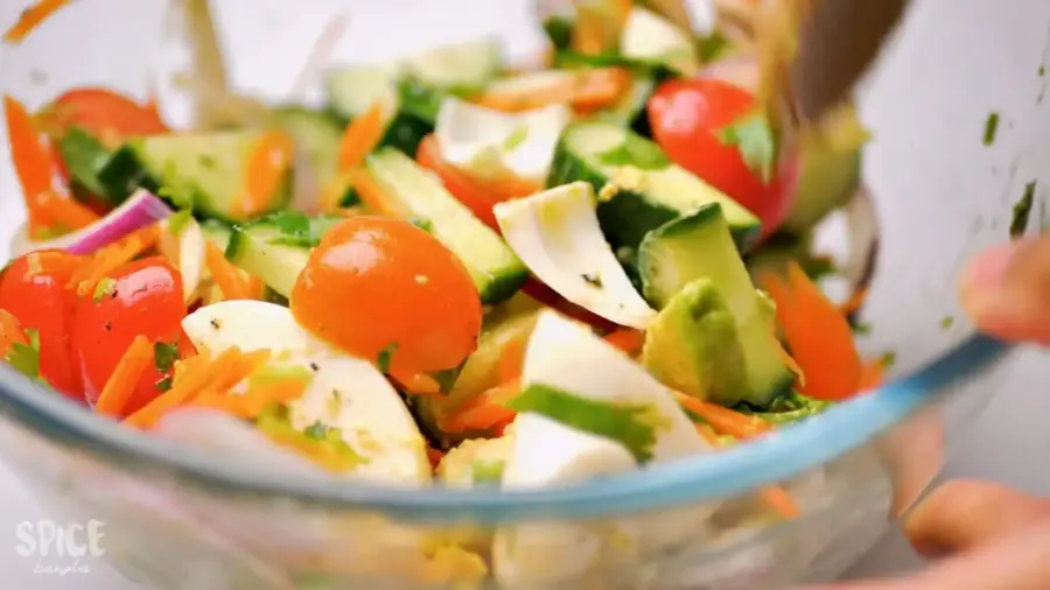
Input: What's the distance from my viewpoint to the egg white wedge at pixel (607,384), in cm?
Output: That's 23 cm.
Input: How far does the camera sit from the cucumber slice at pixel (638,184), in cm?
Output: I'd say 28 cm.
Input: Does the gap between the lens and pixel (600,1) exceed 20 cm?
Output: Yes
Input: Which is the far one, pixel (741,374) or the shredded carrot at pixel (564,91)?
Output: The shredded carrot at pixel (564,91) is further.
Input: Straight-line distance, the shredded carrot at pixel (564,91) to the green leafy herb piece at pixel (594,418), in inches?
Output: It's about 5 in.
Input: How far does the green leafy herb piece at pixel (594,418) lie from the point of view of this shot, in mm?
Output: Maybe 223 mm.
